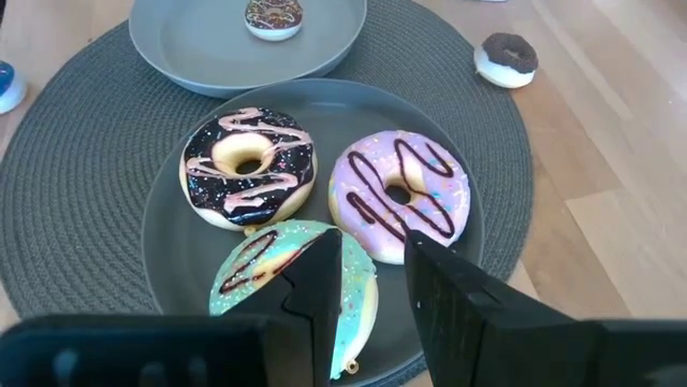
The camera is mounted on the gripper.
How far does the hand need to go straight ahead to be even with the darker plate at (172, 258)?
0.076 m.

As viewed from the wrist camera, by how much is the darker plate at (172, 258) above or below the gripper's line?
0.048 m down.

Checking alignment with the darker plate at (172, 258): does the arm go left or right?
Left.

